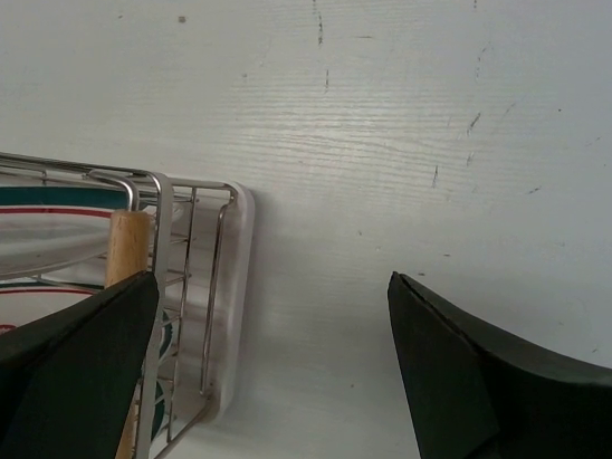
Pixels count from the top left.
**Compared with the spot now at the image centre, does the rack at pixel (199, 251) slip out of the picture later or earlier when the camera turns left?
1. later
2. earlier**
1.

**Sweeping sideways from the photo's centre, which direction gets you to the edge without ever passing the wooden handle at pixel (127, 255), left or right?
1. right
2. left**
1.

